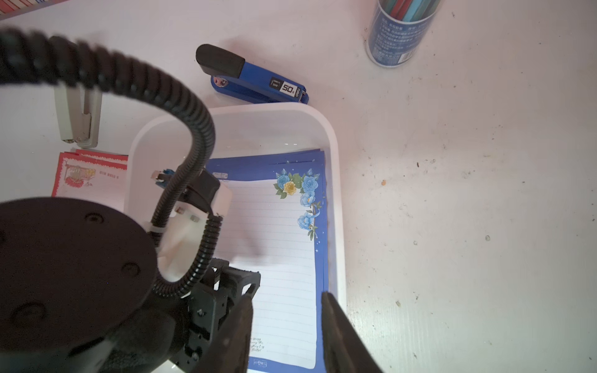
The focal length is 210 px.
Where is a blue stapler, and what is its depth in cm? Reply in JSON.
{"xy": [258, 85], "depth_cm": 27.3}
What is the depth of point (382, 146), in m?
0.275
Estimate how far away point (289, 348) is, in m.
0.267
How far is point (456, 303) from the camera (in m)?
0.242
